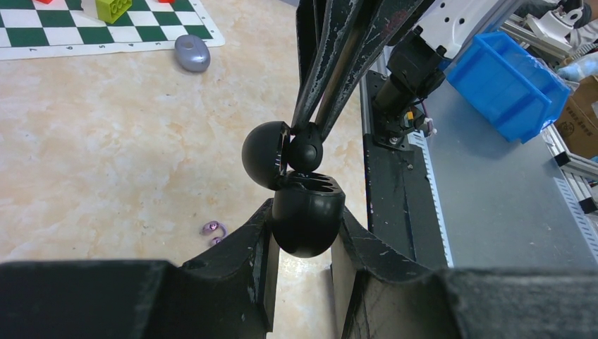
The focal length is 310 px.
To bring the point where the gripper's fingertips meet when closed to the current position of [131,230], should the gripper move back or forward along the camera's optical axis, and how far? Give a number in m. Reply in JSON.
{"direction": "forward", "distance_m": 0.157}

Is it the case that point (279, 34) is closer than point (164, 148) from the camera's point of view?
No

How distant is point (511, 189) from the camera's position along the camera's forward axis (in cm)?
58.2

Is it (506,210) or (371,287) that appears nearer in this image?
(371,287)

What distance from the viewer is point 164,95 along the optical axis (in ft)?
1.356

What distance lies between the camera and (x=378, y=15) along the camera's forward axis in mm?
117

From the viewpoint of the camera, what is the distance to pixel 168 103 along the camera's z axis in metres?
0.408

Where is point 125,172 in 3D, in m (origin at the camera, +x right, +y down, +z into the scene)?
(-0.199, 0.004, 0.336)

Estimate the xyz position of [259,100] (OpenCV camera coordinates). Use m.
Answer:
(-0.069, -0.107, 0.474)

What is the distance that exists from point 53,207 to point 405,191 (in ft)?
1.443

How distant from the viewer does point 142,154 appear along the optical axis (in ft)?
1.166

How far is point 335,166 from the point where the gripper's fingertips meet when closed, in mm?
311

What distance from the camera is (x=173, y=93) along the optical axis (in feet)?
1.381

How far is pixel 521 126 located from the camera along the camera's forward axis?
2.104ft

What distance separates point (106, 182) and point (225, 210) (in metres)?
0.128

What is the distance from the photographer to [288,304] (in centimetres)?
32.3

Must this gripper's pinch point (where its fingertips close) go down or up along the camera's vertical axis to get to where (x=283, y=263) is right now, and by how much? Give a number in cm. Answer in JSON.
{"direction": "down", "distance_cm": 8.7}

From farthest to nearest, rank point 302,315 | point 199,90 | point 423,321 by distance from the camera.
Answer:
point 199,90
point 302,315
point 423,321

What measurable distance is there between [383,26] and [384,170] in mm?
384

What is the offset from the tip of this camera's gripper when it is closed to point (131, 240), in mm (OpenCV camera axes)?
(-172, 51, 152)

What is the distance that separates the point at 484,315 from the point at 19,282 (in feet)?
0.163

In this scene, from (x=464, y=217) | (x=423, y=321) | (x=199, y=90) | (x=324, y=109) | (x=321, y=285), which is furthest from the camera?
(x=464, y=217)

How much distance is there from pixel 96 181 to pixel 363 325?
0.348m

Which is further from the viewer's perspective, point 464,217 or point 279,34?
point 279,34

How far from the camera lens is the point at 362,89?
1.929 ft

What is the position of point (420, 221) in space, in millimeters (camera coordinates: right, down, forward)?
(173, 77, 451)

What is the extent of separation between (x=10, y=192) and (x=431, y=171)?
552 mm
